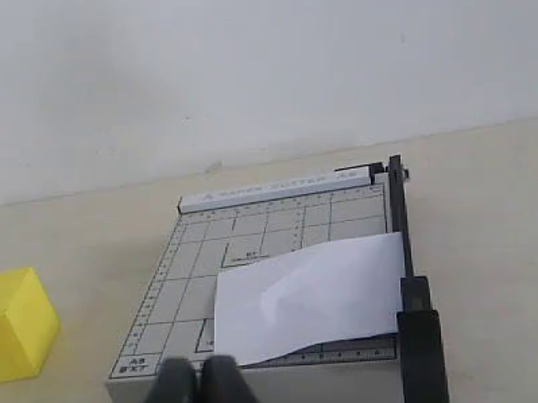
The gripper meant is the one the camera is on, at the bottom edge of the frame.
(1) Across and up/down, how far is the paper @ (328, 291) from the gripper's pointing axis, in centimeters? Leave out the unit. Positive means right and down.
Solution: +8.3, +11.2
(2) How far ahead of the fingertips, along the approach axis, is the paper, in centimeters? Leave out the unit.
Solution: 27.2
